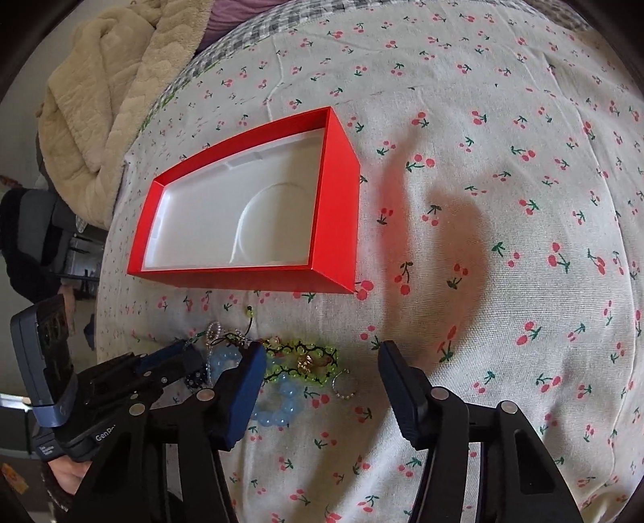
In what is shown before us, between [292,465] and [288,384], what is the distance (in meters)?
0.060

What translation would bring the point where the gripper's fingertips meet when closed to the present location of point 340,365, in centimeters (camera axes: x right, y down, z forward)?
(0.9, 1.1, 0.8)

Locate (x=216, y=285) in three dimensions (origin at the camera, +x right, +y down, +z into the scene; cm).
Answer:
(-7.5, 0.2, 16.2)

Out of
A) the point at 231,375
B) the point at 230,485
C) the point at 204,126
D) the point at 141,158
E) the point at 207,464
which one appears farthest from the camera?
the point at 141,158

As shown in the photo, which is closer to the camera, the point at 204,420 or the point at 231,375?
the point at 204,420

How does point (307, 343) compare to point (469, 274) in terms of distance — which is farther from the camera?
point (307, 343)

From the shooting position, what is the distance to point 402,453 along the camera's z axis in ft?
0.348

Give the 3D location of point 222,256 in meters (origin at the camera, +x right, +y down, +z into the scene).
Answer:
(-0.062, -0.016, 0.143)

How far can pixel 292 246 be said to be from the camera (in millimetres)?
122

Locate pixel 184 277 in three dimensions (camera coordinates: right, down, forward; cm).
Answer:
(-9.0, -0.3, 14.3)

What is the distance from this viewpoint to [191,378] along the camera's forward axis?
7.03 inches

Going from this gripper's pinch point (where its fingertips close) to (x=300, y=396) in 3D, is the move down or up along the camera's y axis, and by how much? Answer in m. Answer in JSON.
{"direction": "down", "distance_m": 0.036}

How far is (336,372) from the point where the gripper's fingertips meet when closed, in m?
0.020

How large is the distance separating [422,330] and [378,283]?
3.7cm

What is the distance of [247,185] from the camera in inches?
5.72

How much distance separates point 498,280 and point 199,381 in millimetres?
216

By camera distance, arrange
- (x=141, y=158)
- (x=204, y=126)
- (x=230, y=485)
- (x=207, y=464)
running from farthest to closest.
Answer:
(x=141, y=158), (x=204, y=126), (x=230, y=485), (x=207, y=464)

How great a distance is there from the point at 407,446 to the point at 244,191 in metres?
0.179

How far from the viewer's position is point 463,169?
4.79 inches

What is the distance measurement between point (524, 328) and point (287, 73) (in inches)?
12.54

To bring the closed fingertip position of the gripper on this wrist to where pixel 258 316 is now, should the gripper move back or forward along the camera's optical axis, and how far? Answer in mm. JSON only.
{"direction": "forward", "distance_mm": 36}

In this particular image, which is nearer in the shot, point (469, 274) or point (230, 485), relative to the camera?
point (469, 274)

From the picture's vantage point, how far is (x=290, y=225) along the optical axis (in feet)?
0.413

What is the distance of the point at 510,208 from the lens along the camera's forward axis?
96 mm

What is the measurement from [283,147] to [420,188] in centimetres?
8.6

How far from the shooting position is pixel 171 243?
16.8 cm

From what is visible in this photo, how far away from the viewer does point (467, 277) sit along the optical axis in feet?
0.337
